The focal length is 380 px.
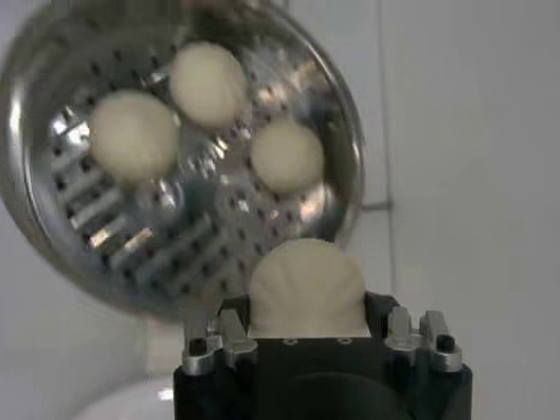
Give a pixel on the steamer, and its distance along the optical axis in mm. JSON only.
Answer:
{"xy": [169, 148], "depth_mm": 335}

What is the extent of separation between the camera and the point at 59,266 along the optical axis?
272 millimetres

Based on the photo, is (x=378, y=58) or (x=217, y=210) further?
(x=378, y=58)

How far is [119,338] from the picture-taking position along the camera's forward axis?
445 mm

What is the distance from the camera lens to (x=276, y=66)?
405 mm

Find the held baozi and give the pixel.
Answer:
(306, 285)

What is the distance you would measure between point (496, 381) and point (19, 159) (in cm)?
53.3

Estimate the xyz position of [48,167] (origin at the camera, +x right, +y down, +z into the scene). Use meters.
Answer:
(-0.197, -0.036, 0.324)

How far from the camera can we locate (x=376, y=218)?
603 mm

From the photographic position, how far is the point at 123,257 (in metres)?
0.334

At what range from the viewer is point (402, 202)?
610 mm

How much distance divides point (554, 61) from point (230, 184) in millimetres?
373

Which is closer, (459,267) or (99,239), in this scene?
(99,239)

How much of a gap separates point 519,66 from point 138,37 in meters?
0.428

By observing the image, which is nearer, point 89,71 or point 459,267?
point 89,71

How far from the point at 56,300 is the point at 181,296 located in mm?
190

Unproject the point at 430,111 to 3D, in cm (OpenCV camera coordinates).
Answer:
(22.7, -14.8, 56.0)

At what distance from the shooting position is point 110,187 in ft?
1.122

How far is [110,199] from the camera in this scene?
34.0cm
